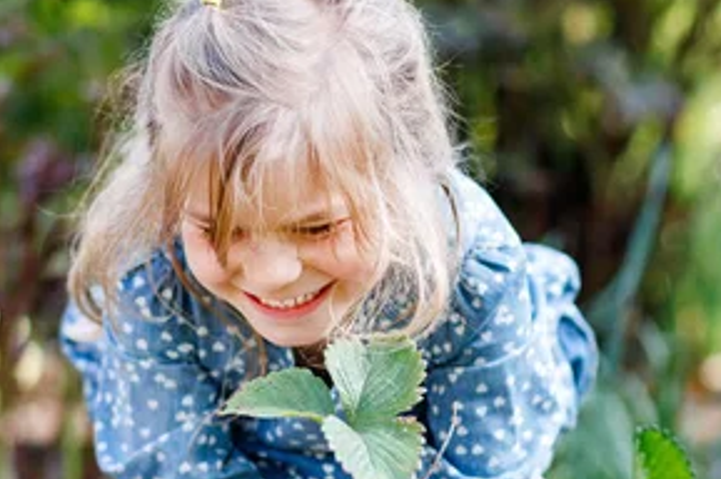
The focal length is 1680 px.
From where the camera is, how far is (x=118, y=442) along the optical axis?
1.66 m

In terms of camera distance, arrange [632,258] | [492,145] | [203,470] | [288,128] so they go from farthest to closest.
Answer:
[492,145] → [632,258] → [203,470] → [288,128]

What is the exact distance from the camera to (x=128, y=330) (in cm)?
164

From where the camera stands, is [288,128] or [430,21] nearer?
[288,128]

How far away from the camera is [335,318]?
142cm

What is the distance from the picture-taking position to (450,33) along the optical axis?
2.83 m

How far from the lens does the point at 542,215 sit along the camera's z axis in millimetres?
3153

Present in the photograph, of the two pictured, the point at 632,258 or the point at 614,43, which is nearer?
the point at 632,258

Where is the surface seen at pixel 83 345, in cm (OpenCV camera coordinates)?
(-31, 12, 189)

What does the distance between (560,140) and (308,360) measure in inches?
62.4

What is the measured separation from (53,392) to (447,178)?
1499mm

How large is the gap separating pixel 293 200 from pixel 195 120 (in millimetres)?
119

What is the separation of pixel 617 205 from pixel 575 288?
1287 mm

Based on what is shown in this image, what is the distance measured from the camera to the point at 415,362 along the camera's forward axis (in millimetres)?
1180

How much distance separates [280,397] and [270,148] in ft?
0.83

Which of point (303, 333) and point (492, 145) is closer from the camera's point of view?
point (303, 333)

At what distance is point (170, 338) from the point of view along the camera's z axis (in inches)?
64.1

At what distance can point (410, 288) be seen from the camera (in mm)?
1523

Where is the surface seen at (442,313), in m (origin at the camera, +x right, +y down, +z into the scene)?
(0.07, 0.07, 1.52)

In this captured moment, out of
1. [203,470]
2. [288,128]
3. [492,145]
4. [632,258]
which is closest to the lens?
[288,128]

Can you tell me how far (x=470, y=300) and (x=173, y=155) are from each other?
0.33 metres

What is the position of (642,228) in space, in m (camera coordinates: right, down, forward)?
(0.46, -0.02, 2.77)

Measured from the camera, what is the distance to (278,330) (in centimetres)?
142
